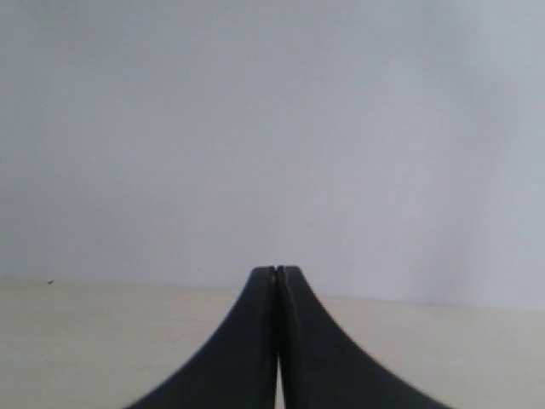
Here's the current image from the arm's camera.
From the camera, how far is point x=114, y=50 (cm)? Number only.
59.8
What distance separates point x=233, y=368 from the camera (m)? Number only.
0.069
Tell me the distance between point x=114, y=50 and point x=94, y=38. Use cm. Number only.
2.9
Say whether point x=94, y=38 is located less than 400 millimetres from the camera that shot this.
No
